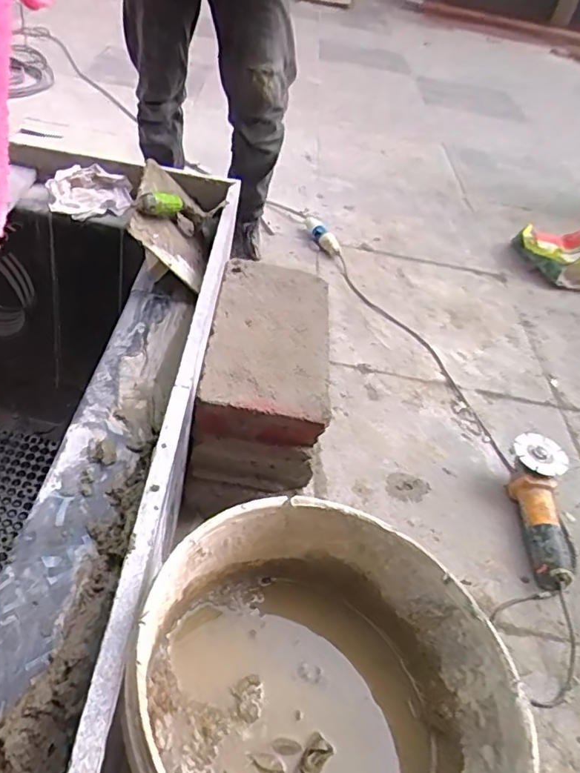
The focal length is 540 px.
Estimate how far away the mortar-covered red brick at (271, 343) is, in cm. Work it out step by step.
Edge pixels: (265, 263), (265, 444)
Real size ≈ 30.7 cm
Apparent size = 444 - 263 = 181 px
Depth = focal length × real size / apparent size = 540 × 30.7 / 181 = 91.6 cm
